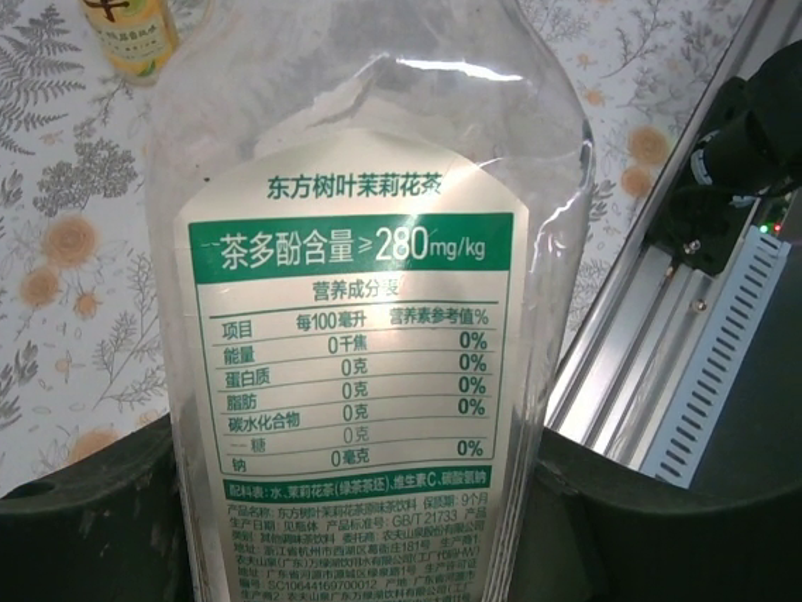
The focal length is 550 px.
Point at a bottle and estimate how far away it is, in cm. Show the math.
Location: (127, 9)
Endpoints: (98, 36), (168, 6)
Size in the image = √((168 - 98)² + (36 - 6)²) = 76 px
Real size ≈ 5.7 cm
Depth = focal length × real size / size in the image = 550 × 5.7 / 76 = 41.2 cm
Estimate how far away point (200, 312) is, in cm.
7.1
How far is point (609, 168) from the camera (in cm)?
49.0
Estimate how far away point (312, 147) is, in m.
0.067
